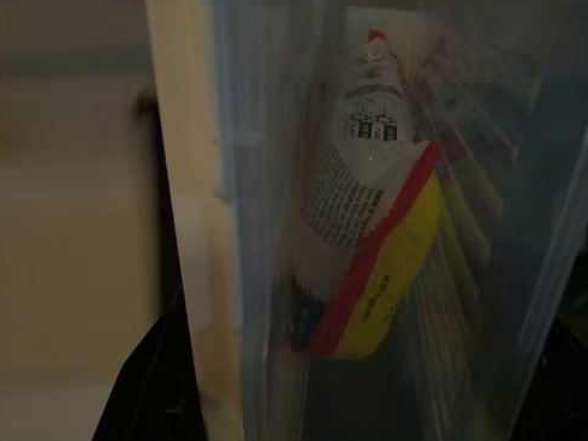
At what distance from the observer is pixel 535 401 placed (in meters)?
0.066

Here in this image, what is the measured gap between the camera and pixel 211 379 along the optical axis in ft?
0.222

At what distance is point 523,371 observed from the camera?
0.220 ft

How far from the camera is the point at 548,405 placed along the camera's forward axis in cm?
6.6

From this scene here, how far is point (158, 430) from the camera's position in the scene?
65 millimetres

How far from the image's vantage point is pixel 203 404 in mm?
69

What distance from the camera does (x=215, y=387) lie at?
6.8 centimetres

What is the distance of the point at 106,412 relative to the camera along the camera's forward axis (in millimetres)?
67

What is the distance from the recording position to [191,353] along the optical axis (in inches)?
2.66
